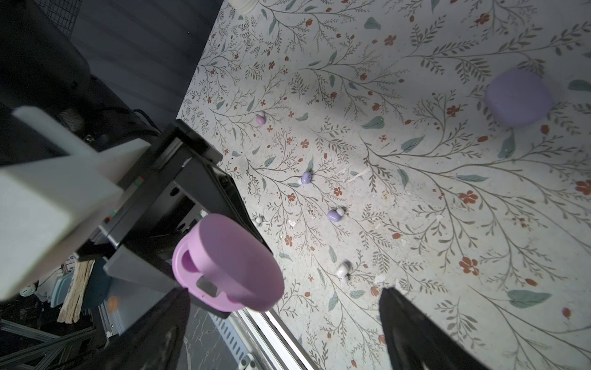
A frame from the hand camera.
how far forward along the gripper's pointing direction is the pink earbud near (x=260, y=119) relative to the finger tips
Answer in a sentence.
=> That'd be 38.6 centimeters.
how far forward along the gripper's pointing direction is the lavender case near (x=518, y=96) relative to the finger tips
Answer in a sentence.
=> That'd be 17.4 centimeters.
how far forward along the gripper's pointing direction is the earbuds near (x=334, y=215) relative to the finger tips
Answer in a sentence.
=> That'd be 20.9 centimeters.
how far forward along the gripper's pointing direction is the white earbud near (x=343, y=270) relative to the finger tips
Answer in a sentence.
=> That'd be 15.8 centimeters.
